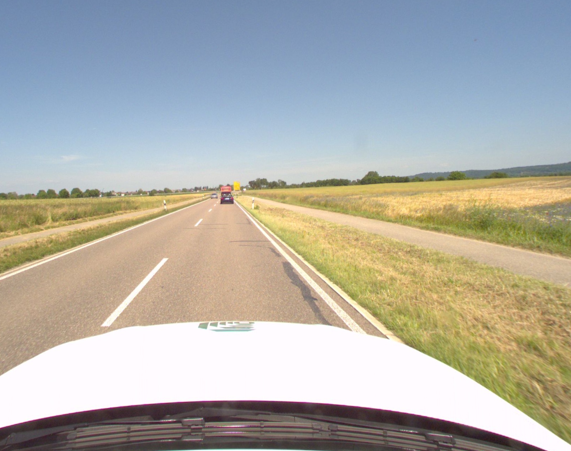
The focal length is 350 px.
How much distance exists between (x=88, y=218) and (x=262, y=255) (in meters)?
21.9

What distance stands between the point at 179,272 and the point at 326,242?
5.10 m

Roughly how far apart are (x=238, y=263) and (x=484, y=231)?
31.1ft

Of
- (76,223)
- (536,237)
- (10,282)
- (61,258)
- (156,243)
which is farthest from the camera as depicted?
(76,223)

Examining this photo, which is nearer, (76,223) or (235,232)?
(235,232)

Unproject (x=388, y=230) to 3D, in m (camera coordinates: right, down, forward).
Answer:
(3.85, 0.13, 14.56)

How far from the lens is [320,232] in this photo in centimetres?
1312

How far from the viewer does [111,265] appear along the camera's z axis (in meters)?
6.95

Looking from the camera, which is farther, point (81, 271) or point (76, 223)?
point (76, 223)

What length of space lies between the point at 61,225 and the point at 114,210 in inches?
494

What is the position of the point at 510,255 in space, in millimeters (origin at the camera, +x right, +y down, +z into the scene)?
(5150, 645, 9392)

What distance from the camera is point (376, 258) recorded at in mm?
8485

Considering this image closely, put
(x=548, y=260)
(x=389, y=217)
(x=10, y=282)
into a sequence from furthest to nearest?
(x=389, y=217)
(x=548, y=260)
(x=10, y=282)

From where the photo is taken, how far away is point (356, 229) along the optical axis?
14241 millimetres

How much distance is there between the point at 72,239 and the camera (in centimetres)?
1021

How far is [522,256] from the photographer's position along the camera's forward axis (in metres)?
9.36

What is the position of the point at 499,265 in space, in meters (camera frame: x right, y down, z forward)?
(4.23, 0.76, 8.11)

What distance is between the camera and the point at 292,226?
14805mm

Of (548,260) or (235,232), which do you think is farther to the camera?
(235,232)

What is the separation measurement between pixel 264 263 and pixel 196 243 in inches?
141

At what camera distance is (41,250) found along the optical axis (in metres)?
8.23

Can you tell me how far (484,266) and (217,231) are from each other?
28.6 ft

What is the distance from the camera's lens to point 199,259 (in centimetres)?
776
